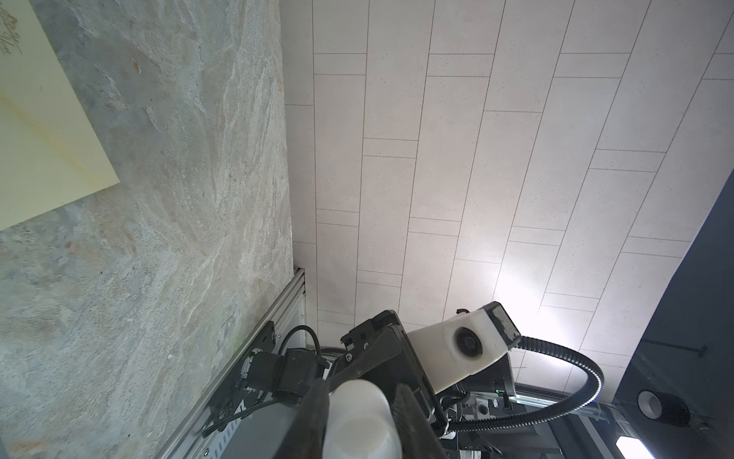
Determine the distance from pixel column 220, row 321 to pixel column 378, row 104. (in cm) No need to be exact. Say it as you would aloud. fifty-three centimetres
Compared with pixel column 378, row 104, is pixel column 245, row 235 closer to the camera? yep
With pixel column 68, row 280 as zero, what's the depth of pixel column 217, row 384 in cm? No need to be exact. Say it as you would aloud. twenty-one centimetres
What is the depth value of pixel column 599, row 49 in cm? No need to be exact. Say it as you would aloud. fifty centimetres
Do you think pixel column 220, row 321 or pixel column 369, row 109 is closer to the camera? pixel column 220, row 321
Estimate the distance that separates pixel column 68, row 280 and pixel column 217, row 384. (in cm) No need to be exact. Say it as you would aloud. twenty-eight centimetres
